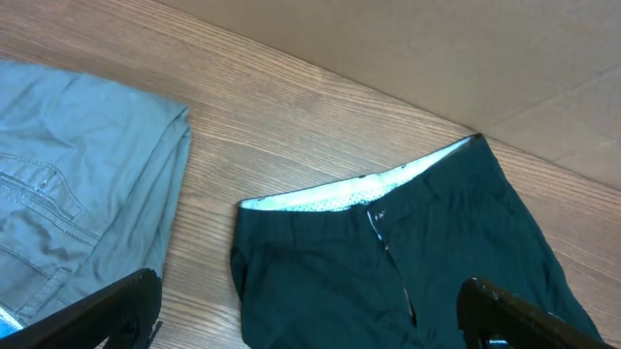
The range from the camera to the point at x=51, y=289 is 304 millimeters.
Comparing how far the point at x=109, y=333 and the point at x=487, y=69 are from the camera, the farther is the point at x=487, y=69.
Measured from the camera, the closer of the point at x=69, y=27 and the point at x=58, y=172 is the point at x=58, y=172.
The photo places the point at x=310, y=222 at a depth of 440 millimeters.
Seen from the camera, the point at x=161, y=160 lies at a depth of 345 millimeters.
